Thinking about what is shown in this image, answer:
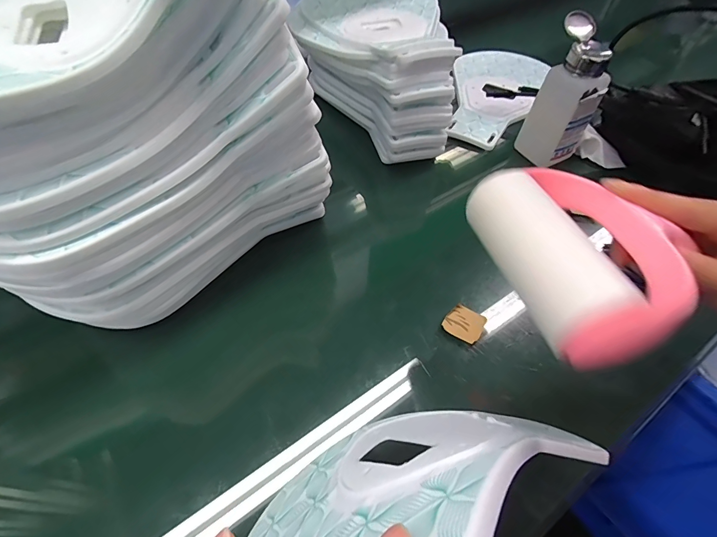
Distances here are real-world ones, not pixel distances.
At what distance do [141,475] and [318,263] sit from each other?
0.971m

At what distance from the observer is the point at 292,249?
446 mm

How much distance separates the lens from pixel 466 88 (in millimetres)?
557

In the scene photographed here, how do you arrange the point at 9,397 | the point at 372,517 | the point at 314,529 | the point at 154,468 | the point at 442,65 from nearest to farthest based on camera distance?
the point at 372,517, the point at 314,529, the point at 442,65, the point at 9,397, the point at 154,468

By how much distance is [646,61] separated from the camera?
3.777 ft

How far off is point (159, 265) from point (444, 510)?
24.7 cm

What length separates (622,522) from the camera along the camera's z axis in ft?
1.927

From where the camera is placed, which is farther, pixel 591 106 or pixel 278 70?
pixel 591 106

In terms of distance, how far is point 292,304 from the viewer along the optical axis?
1.696 ft

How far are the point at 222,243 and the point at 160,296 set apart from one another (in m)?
0.066

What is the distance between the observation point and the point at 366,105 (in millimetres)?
475

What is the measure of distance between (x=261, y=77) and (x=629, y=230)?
23.7 cm

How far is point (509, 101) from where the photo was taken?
549 mm

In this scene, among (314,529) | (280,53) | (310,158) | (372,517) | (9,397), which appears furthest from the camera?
(9,397)

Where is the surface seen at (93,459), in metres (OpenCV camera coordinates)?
(-0.695, 0.502, 0.999)

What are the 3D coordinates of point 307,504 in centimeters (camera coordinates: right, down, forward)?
(-2.8, 12.7, 20.5)

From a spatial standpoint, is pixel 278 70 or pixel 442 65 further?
pixel 442 65

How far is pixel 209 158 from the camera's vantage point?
0.257 meters

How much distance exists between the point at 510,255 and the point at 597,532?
70.3cm

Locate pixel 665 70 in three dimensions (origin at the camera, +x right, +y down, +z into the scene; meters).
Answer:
(0.929, -0.602, 1.154)

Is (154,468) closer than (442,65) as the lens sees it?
No

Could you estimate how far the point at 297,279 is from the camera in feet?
1.584

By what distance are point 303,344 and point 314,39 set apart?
0.407 m
